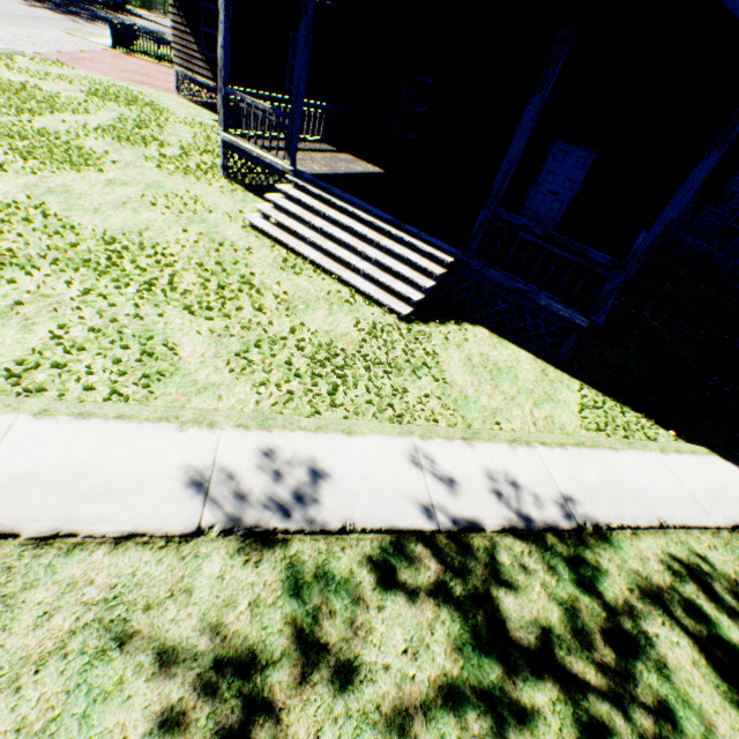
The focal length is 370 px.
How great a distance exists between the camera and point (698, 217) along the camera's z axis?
20844 mm

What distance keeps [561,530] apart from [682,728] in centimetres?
162

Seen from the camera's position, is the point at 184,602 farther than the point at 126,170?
No

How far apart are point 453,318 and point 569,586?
4915 millimetres

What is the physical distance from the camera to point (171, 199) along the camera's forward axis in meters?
8.35

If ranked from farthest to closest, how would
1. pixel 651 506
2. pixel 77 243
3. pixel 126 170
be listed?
pixel 126 170
pixel 77 243
pixel 651 506

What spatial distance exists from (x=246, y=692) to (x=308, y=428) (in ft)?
7.59

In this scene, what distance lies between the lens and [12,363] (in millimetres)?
4004

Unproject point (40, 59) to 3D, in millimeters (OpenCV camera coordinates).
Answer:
(-13579, -12815, 15273)

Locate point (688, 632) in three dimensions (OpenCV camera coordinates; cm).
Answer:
(309, 254, 357)

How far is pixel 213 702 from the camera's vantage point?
7.77 ft

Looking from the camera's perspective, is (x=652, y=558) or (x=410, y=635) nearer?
(x=410, y=635)

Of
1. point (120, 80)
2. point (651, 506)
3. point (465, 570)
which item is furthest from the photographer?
point (120, 80)

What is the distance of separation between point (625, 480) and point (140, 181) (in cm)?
1120

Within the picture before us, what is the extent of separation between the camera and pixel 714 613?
12.5 ft

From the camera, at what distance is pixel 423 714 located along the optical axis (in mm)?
2594

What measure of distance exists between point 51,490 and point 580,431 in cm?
648

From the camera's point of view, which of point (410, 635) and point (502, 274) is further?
point (502, 274)

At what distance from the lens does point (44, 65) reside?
14828 mm

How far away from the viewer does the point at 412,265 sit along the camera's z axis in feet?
29.8

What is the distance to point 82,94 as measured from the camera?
43.1ft

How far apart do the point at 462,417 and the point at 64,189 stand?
28.7ft

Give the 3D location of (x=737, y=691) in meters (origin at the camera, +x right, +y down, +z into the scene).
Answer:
(3.26, 2.85, 3.27)
